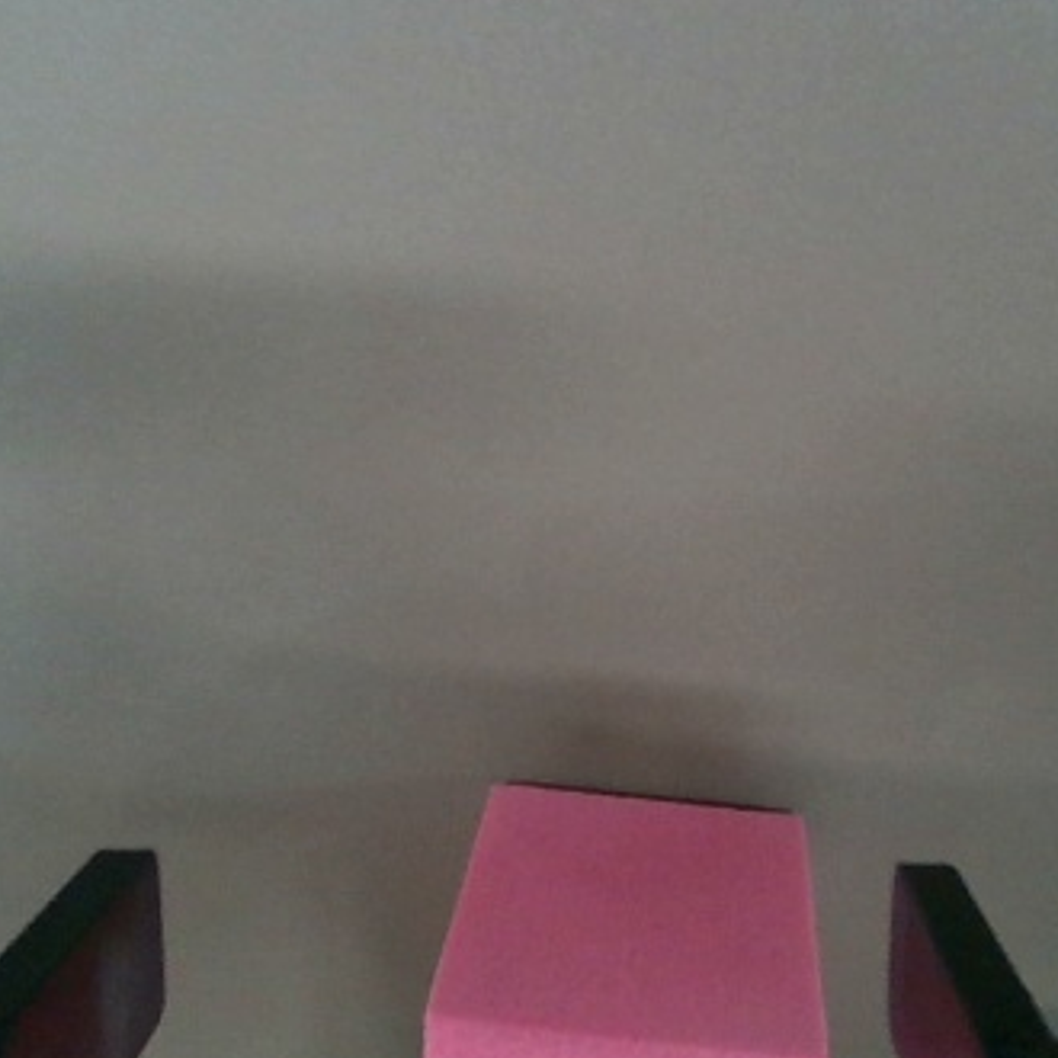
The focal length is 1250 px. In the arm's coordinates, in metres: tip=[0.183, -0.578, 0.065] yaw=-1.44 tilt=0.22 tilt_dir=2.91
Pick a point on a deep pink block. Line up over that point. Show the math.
Deep pink block: pixel (629, 998)
Spot straight below the gripper: (580, 672)
Offset right in the image ~ 0.012 m
Offset up in the image ~ -0.027 m
Image right, in the arm's axes = (cos(yaw), sin(yaw)) = (cos(-1.44), sin(-1.44)) = (0.130, -0.991)
Image up, in the arm's axes = (-sin(yaw), cos(yaw)) = (0.991, 0.130)
Move = offset right * image right + offset up * image up = 0.012 * (0.130, -0.991) + (-0.027) * (0.991, 0.130) = (-0.025, -0.015) m
Target = tip + move = (0.183, -0.578) + (-0.025, -0.015) = (0.158, -0.593) m
Length of the move = sqrt((-0.025)**2 + (-0.015)**2) = 0.029 m
Already lined up (within 0.02 m)? 0.029 >= 0.02, so no
